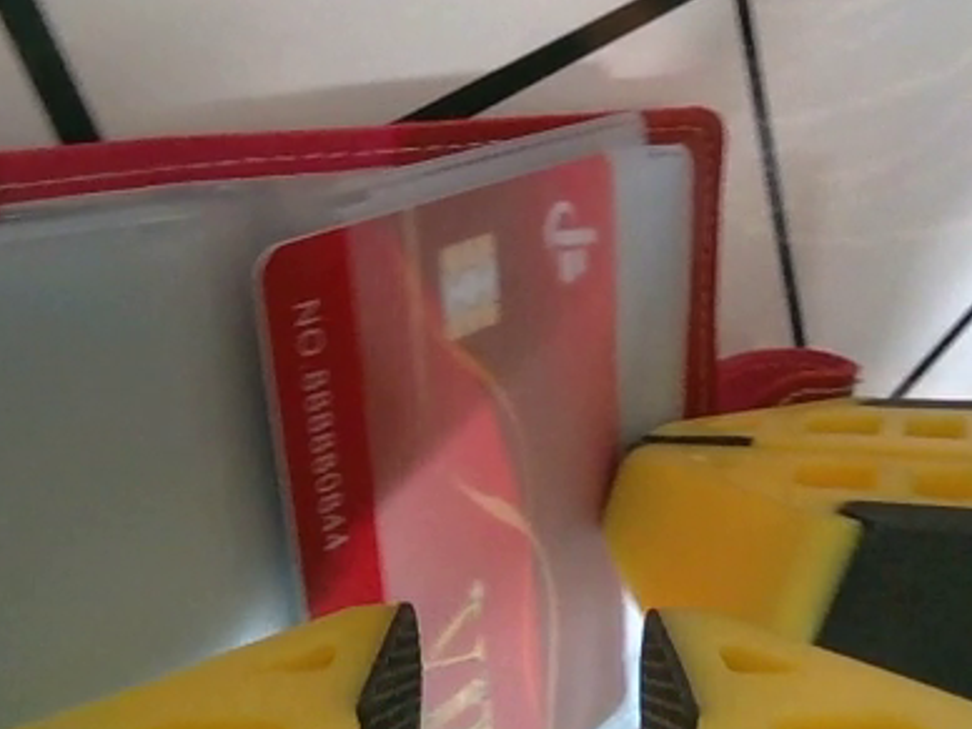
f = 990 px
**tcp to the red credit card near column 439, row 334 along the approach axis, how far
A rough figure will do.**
Still 0.03 m.

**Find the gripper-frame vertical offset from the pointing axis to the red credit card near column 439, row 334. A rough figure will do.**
Jog 0.02 m up.

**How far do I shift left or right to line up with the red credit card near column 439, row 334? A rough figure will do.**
About 0.01 m to the left.

